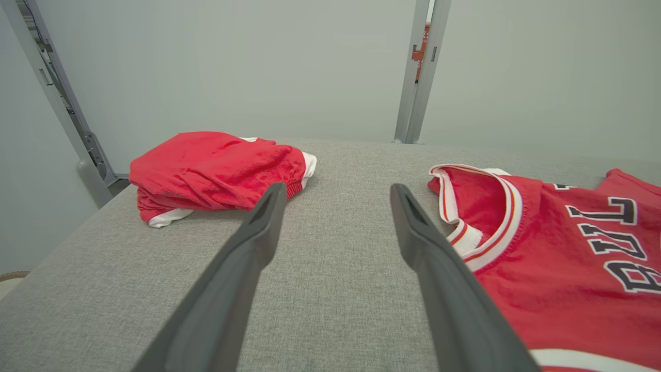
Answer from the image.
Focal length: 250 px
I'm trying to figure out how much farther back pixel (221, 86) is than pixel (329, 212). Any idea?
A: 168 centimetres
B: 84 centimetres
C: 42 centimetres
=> C
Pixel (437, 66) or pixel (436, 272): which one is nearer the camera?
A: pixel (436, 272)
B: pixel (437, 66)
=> A
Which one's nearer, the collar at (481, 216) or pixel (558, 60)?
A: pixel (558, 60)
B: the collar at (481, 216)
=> B
